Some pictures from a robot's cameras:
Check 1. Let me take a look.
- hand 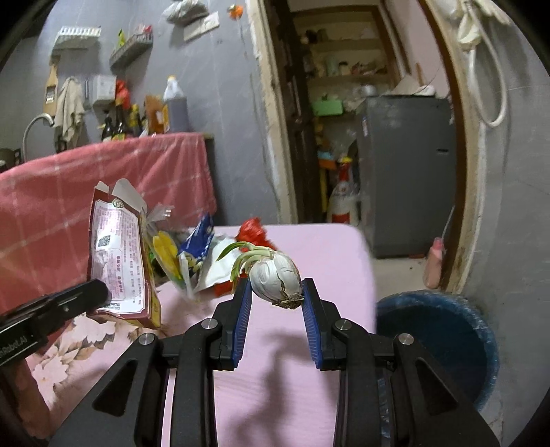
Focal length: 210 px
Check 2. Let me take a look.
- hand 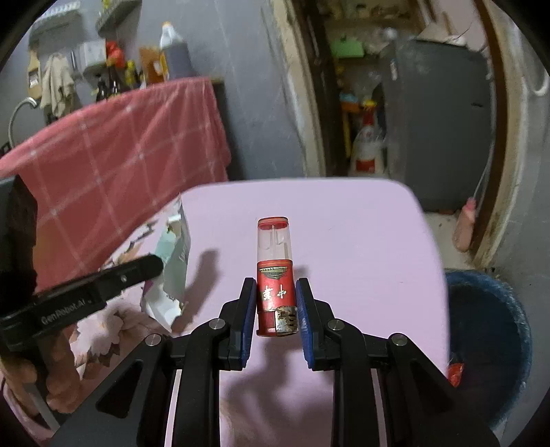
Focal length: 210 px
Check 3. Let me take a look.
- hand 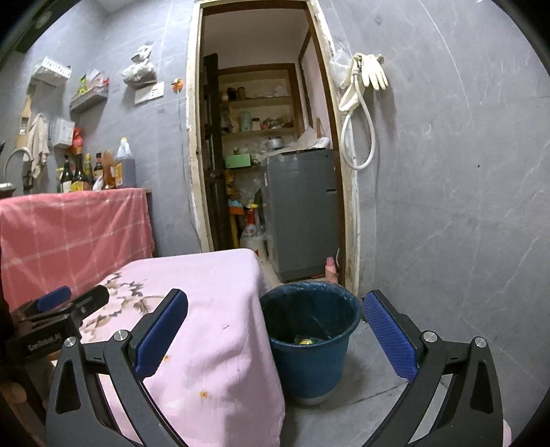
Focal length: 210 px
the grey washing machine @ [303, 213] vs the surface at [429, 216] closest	the surface at [429, 216]
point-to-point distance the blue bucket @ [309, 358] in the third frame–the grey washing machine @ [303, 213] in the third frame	100 centimeters
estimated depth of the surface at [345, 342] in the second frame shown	6 centimeters
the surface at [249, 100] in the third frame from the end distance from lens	60 centimeters
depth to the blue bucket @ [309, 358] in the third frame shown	37 centimeters
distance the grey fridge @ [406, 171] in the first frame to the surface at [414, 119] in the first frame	26 centimeters
